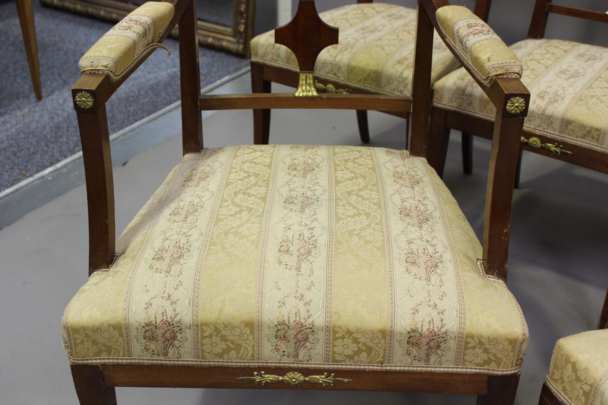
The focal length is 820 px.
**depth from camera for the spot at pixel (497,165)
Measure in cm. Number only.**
94.7

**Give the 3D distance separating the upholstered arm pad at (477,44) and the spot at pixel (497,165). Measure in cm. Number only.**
15.1

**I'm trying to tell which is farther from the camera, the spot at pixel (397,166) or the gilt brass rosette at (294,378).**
spot at pixel (397,166)

